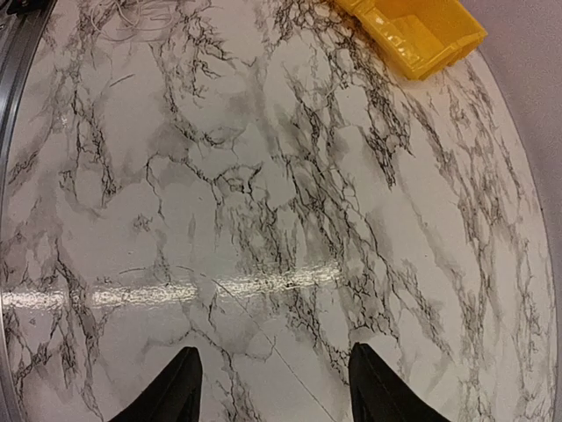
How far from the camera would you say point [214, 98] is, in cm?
27.5
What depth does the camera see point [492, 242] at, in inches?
12.3
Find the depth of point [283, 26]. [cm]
32.2
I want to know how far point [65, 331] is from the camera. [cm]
19.4
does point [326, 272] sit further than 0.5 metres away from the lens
no
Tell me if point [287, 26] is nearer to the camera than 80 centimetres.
yes
